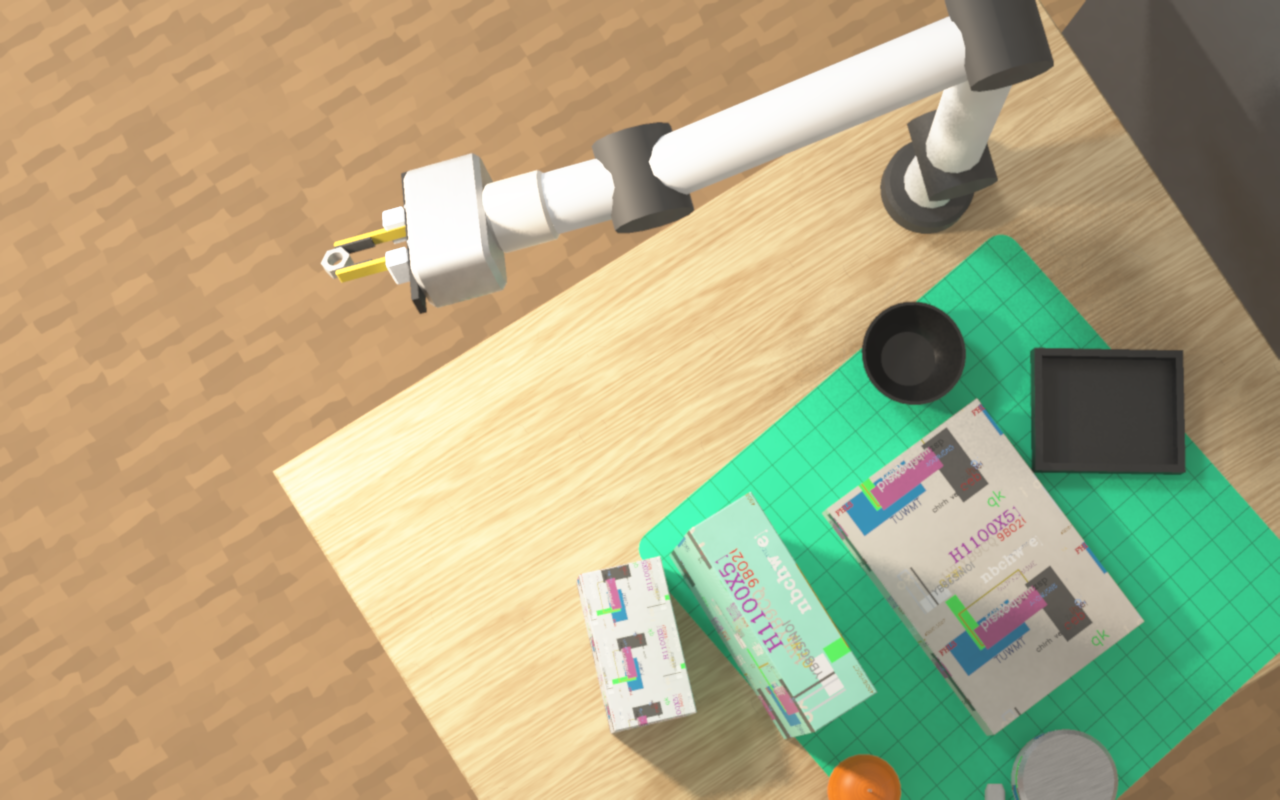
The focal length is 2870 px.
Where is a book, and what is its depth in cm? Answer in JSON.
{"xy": [982, 568], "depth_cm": 241.1}
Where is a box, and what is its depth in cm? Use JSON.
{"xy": [635, 644], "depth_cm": 234.7}
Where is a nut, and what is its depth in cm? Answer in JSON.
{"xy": [333, 258], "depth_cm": 211.8}
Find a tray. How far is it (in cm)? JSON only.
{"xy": [1107, 411], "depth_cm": 247.0}
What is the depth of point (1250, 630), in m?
2.453
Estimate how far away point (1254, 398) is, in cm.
248.3
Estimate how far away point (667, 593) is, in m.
2.355
